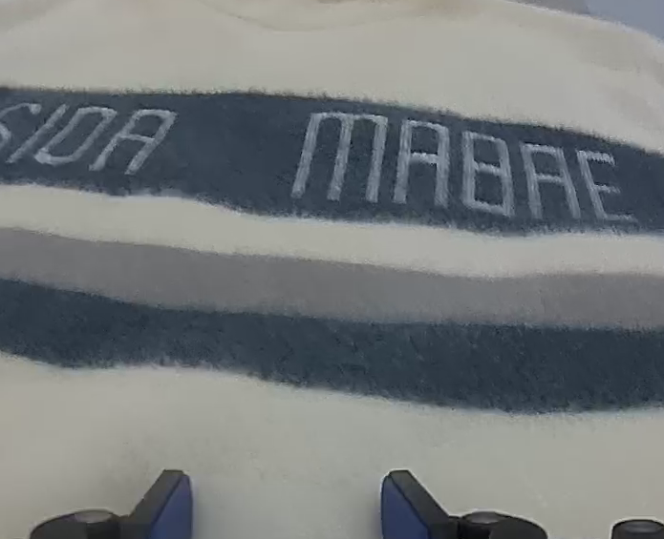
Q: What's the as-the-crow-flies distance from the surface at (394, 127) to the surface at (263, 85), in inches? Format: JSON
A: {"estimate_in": 2.8}
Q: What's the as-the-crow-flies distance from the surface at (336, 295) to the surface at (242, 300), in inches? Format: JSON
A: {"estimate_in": 1.1}
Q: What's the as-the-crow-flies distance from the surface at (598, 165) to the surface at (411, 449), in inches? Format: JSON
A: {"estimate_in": 7.4}
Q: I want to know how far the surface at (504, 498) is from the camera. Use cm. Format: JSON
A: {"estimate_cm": 15.1}
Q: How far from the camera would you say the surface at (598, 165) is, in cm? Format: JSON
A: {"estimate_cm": 29.7}
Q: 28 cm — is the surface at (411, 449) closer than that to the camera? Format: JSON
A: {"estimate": true}
